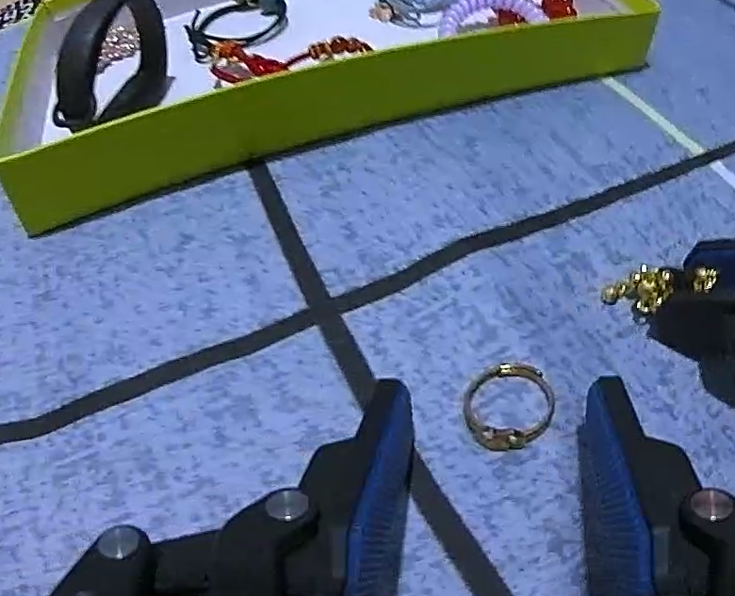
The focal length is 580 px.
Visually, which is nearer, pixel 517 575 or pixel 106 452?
pixel 517 575

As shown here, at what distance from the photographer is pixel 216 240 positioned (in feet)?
0.585

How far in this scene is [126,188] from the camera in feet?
0.613

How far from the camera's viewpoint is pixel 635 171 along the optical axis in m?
0.189

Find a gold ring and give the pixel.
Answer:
[504,438]

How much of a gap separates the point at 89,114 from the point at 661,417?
0.204 meters

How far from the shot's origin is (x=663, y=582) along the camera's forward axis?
0.205 ft

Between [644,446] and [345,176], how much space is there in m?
0.136

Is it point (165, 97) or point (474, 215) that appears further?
point (165, 97)

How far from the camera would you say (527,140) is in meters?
0.201

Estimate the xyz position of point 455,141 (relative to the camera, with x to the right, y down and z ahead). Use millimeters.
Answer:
(31, -56, 202)

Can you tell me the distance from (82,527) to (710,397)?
0.165 m

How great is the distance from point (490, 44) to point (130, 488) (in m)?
0.187

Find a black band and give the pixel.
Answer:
(113, 59)

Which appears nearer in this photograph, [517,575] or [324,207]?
[517,575]

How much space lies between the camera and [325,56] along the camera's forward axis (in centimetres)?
22.5

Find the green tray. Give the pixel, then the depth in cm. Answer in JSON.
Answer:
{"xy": [316, 135], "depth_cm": 20.1}

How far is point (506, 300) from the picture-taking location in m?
0.158

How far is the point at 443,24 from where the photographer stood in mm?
237

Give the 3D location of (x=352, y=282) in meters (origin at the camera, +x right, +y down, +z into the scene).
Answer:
(-0.004, -0.004, 0.165)
